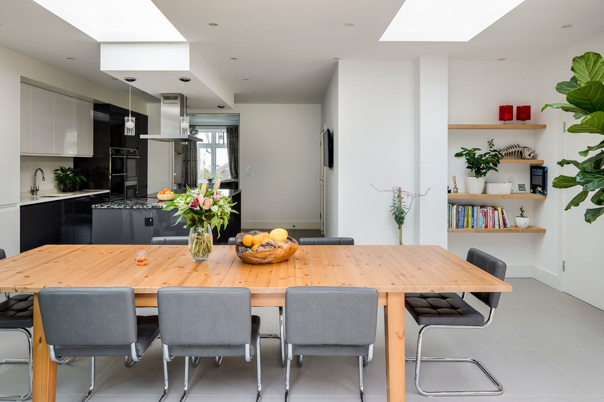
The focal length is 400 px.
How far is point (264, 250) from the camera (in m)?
2.414
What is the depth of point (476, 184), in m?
4.754
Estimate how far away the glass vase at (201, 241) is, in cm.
248.4
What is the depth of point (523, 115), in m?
4.738
